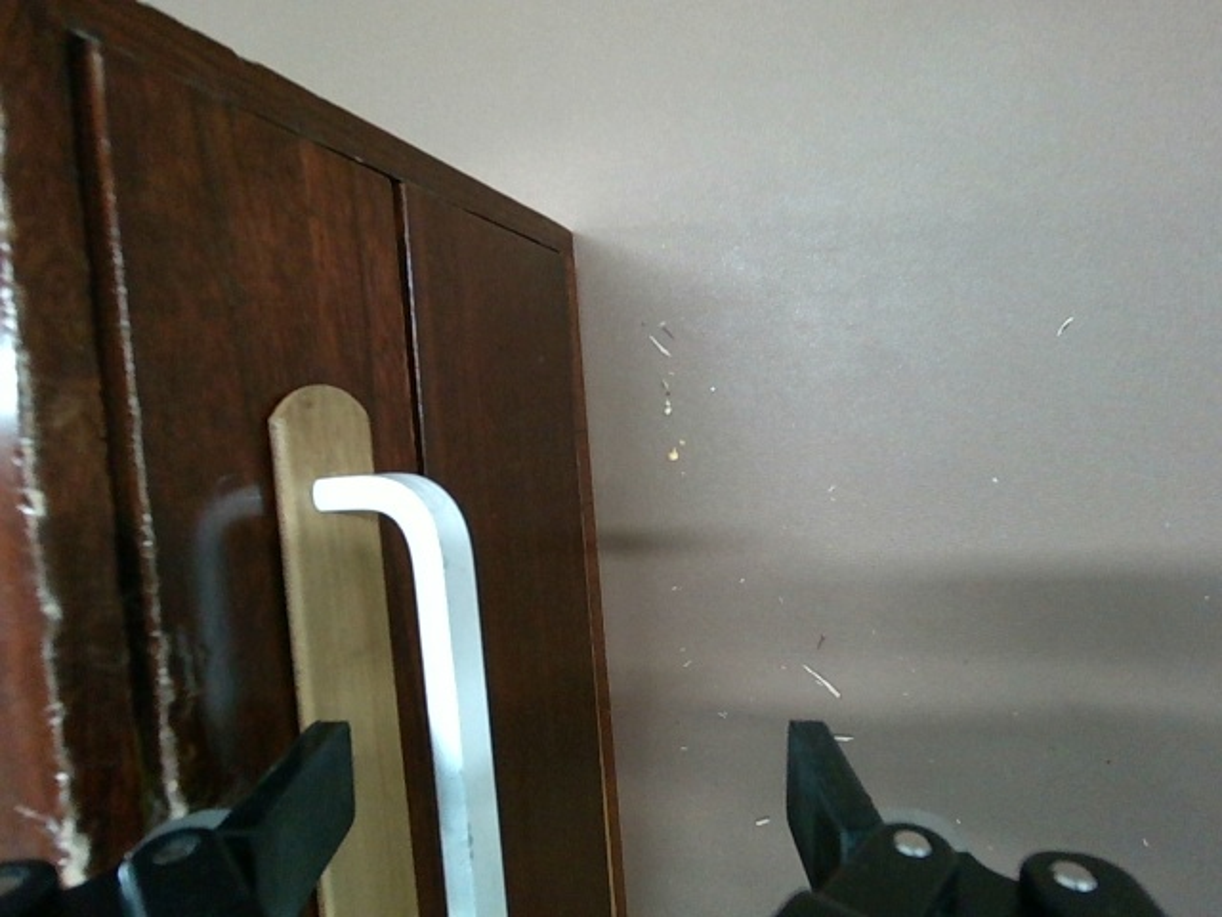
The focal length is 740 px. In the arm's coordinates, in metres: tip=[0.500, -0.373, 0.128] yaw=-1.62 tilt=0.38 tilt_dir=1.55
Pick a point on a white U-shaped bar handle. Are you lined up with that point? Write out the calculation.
White U-shaped bar handle: at (426, 514)
Going straight down, the gripper lands at: (721, 591)
Gap right in the picture ≈ -0.022 m
Gap up in the picture ≈ 0.054 m
Picture right, in the arm's axes = (cos(yaw), sin(yaw)) = (cos(-1.62), sin(-1.62)) = (-0.049, -0.999)
Picture up, in the arm's axes = (-sin(yaw), cos(yaw)) = (0.999, -0.049)
Move = gap right * picture right + gap up * picture up = -0.022 * (-0.049, -0.999) + 0.054 * (0.999, -0.049) = (0.055, 0.019) m
Target = tip + move = (0.500, -0.373) + (0.055, 0.019) = (0.555, -0.354) m
Length of the move = sqrt(0.055^2 + 0.019^2) = 0.058 m
Lined up (within 0.02 m)? 0.058 >= 0.02, so no
